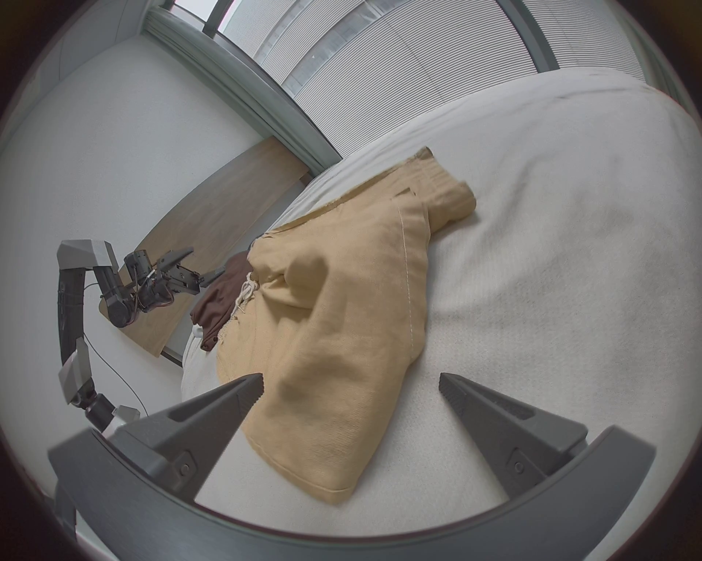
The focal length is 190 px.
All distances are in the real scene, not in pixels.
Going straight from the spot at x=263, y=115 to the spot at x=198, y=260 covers 107.5 centimeters.
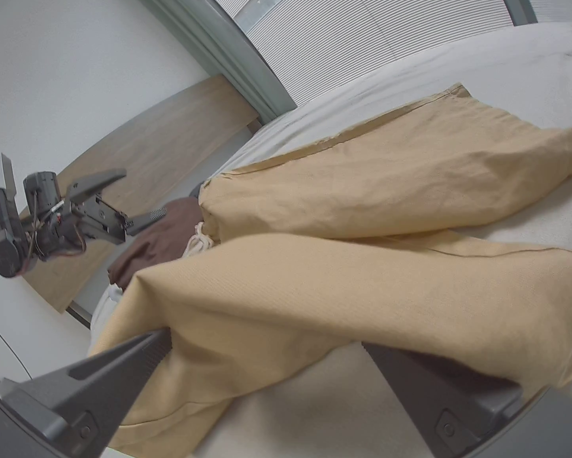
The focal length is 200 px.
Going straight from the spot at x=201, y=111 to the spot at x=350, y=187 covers 119.1 centimeters.
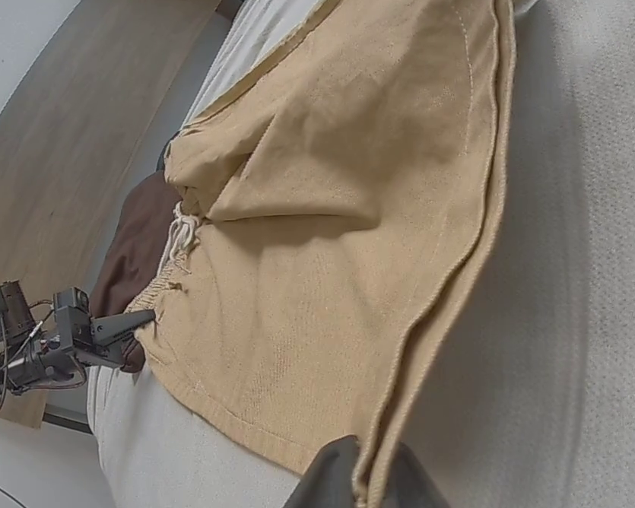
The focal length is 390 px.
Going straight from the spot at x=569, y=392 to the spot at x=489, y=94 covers 9.3 centimeters.
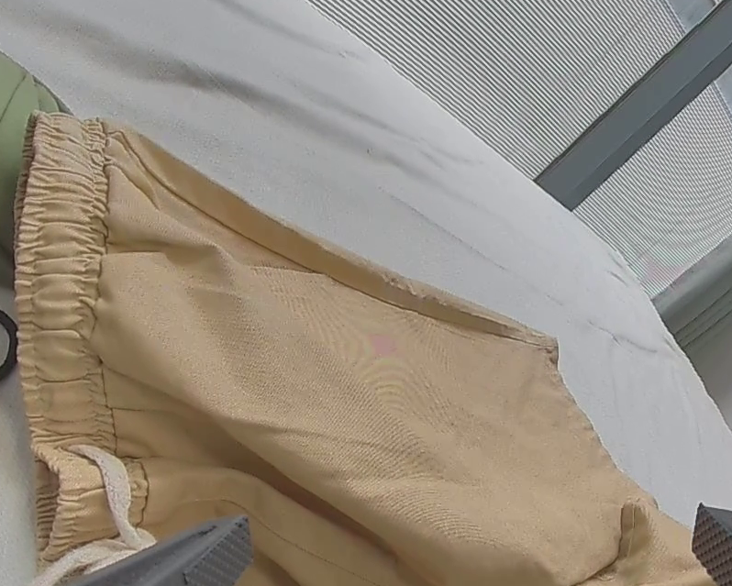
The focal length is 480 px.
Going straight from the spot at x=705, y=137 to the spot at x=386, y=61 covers 98.7 centimeters.
